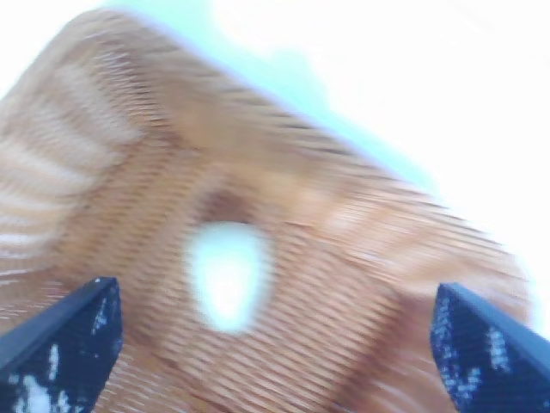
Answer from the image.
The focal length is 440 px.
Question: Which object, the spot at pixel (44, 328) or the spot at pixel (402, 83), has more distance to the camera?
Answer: The spot at pixel (402, 83).

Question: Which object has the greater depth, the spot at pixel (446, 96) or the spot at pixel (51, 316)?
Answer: The spot at pixel (446, 96).

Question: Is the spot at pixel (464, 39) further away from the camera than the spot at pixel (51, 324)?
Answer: Yes.

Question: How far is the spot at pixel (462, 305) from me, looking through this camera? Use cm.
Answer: Around 10.5 cm.

